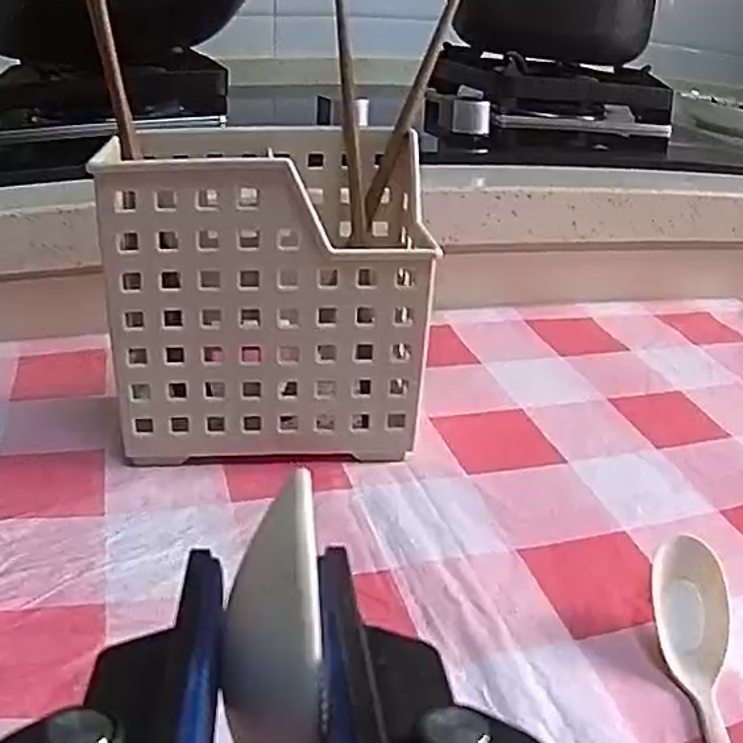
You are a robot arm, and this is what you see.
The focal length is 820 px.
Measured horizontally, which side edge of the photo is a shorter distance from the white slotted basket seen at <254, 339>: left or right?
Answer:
Left
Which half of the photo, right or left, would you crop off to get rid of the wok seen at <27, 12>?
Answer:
Left
